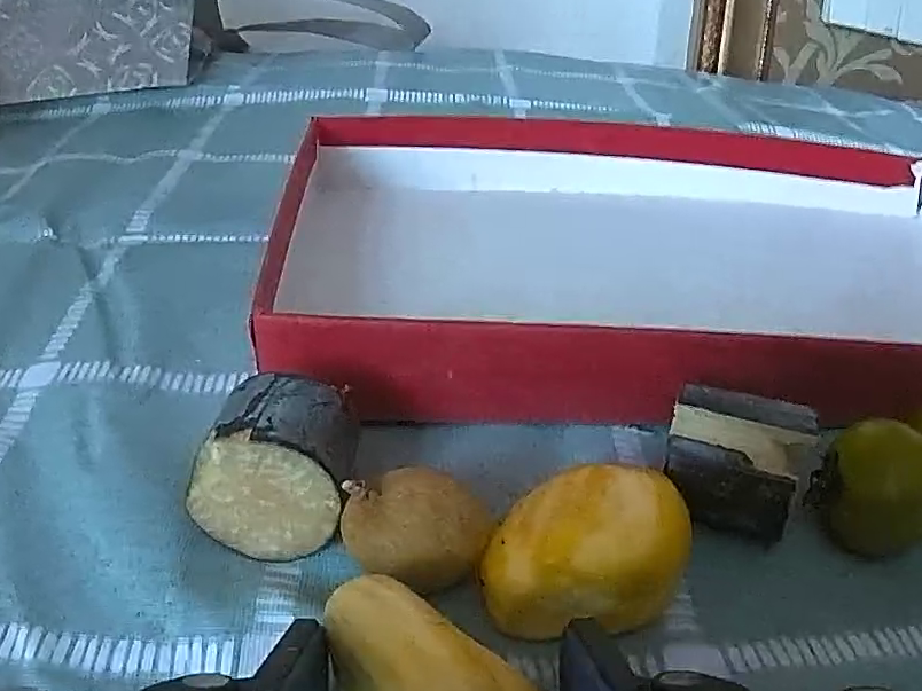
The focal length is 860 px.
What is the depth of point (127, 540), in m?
0.197
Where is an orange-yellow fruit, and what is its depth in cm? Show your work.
Pixel: (587, 550)
Edges: (479, 561), (690, 540)
Span in pixels = sqrt((690 - 479)^2 + (561 - 540)^2) = 212 px
True span: about 4.5 cm
Distance from the camera = focal length * true span / span in pixels = 860 * 4.5 / 212 = 18.3 cm
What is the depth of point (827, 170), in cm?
38.7
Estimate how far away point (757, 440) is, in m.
0.194
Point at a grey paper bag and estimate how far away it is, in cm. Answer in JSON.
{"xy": [29, 6], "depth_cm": 46.9}
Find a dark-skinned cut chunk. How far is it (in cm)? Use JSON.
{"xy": [275, 466], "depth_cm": 18.2}
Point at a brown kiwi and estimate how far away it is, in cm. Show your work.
Pixel: (415, 527)
Edges: (346, 498), (482, 553)
Span in pixels = sqrt((482 - 346)^2 + (553 - 498)^2) = 147 px
True span: about 3.2 cm
Distance from the camera = focal length * true span / span in pixels = 860 * 3.2 / 147 = 18.7 cm
